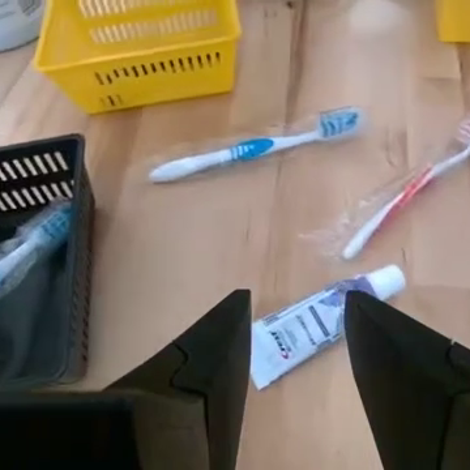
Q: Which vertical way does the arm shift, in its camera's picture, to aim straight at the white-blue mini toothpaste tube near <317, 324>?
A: down
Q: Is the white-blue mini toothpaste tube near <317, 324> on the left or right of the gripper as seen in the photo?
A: right
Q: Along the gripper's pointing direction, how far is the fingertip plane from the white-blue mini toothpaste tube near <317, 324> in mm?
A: 104
